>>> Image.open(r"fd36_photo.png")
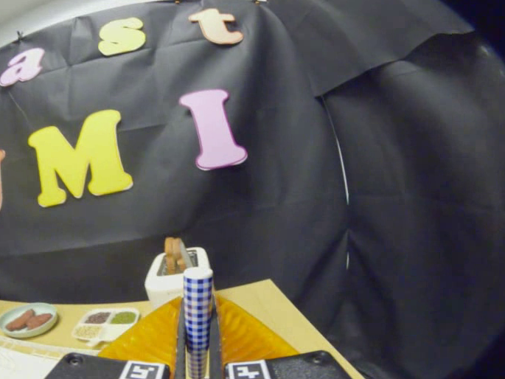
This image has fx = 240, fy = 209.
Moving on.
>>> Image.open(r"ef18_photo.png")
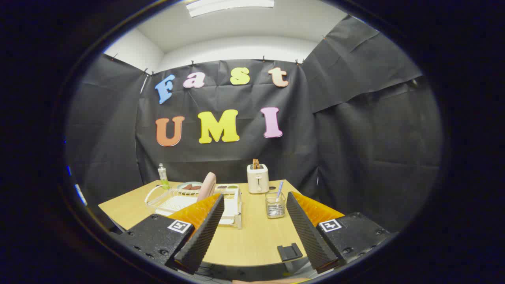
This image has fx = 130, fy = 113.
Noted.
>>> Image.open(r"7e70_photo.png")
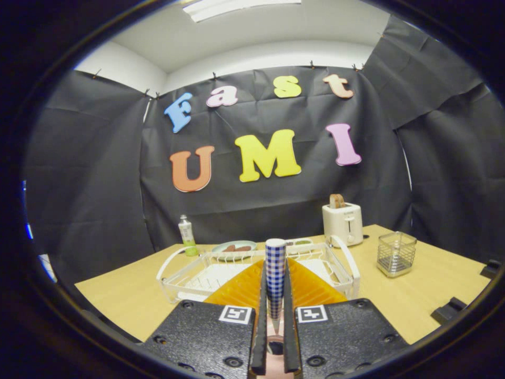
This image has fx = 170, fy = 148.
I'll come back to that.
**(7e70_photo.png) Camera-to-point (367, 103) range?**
It's about 32.5 inches away.

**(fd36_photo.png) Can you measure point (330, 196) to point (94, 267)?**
About 33.0 inches.

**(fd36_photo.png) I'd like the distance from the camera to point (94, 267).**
I'd estimate 23.3 inches.

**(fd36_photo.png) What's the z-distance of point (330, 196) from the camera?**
I'd say 32.0 inches.

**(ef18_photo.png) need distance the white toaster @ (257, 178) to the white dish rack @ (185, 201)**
About 17.4 inches, straight-line.

